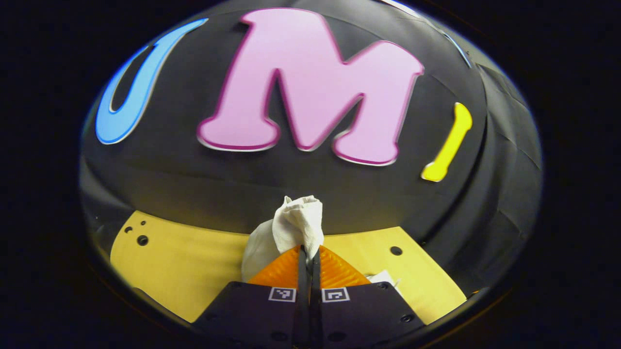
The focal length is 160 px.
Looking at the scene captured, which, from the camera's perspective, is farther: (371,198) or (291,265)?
(371,198)

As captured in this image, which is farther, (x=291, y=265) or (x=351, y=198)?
(x=351, y=198)

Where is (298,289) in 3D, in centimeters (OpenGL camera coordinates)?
(-0.7, -7.2, -6.6)

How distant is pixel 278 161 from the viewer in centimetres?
22.0

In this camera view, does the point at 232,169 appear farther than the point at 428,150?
No

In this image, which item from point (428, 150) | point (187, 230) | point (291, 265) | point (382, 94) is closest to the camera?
point (291, 265)

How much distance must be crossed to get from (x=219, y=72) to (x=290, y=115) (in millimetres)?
121

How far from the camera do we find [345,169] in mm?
255

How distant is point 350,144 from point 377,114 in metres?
0.069

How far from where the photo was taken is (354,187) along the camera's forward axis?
287mm

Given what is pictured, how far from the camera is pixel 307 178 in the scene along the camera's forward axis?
0.250 meters

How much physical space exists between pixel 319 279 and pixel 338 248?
0.394 metres

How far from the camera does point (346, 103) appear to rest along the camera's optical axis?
184 millimetres

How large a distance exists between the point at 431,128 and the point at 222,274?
0.597 meters

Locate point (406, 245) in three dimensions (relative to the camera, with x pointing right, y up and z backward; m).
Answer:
(0.365, -0.294, -0.451)

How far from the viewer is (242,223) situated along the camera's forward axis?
0.314 m

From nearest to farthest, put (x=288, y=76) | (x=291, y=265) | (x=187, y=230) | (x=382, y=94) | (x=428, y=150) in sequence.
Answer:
(x=291, y=265), (x=288, y=76), (x=382, y=94), (x=428, y=150), (x=187, y=230)

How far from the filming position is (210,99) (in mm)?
144

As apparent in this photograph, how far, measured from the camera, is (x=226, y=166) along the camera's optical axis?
8.21 inches

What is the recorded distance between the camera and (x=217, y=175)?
21.6cm

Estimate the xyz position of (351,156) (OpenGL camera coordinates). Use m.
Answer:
(0.065, 0.037, -0.238)

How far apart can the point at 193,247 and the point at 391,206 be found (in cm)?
55.8

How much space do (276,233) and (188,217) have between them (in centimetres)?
30.8
